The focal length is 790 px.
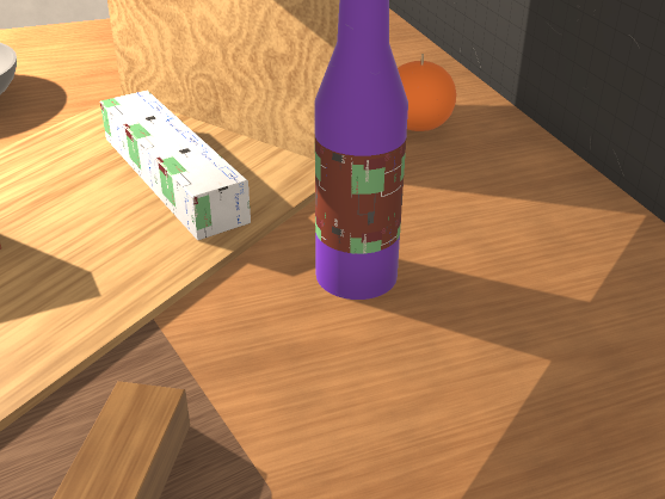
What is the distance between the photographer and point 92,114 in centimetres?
78.7

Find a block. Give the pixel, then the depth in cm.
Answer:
(124, 459), 40.5 cm

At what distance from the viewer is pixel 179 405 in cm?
43.9

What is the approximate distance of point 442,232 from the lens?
631mm

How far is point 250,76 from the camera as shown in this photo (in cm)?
70.9

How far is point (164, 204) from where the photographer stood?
648 millimetres

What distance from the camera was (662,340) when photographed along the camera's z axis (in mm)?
526

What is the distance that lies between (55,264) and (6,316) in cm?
6.1

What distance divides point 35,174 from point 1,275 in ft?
0.476

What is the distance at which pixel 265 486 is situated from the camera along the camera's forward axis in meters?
0.428

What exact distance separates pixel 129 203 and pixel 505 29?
0.428m

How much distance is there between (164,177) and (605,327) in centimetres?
34.9

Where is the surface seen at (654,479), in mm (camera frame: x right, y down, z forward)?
(177, 126, 433)

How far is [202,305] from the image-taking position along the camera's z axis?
1.819 feet

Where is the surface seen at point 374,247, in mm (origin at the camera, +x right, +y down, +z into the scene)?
(28, -1, 536)
